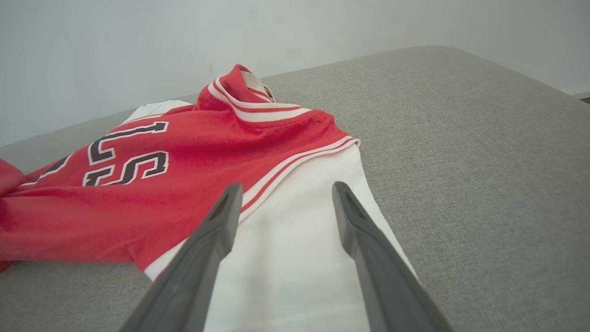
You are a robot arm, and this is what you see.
- How far apart are the spot at (x=176, y=57) and the white sleeve at (x=286, y=258) in real space, point to point? Measure in inches. A rough figure will do. Write numbers in words.
- Twenty-two inches.
- Between the spot at (x=474, y=246) and the spot at (x=176, y=57), which is nearer the lens?
- The spot at (x=474, y=246).
- Estimate the real-world distance between the spot at (x=545, y=63) and the spot at (x=452, y=287). Measure in inches. A rough figure will do. Write numbers in words.
- Thirty-two inches.
- Depth reading at the spot at (x=427, y=174)? Measure in inches. A rough figure will do. Write numbers in words.
- Six inches.
- For the spot at (x=545, y=63) and the spot at (x=96, y=257), which is farther from the camera?
- The spot at (x=545, y=63).
- Is the gap between the camera and the spot at (x=452, y=287) smaller than 8.4 inches?
- Yes.
